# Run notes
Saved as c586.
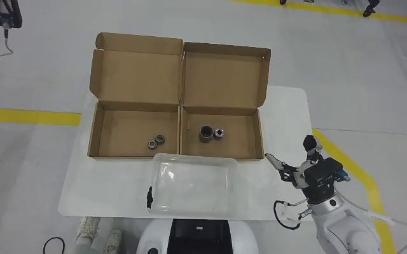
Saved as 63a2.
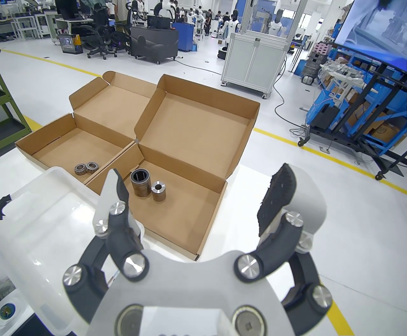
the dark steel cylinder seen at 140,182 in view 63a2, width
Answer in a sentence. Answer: I'd put it at 0.046 m.
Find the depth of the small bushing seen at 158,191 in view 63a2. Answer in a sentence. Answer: The small bushing seen at 158,191 in view 63a2 sits about 0.408 m away.
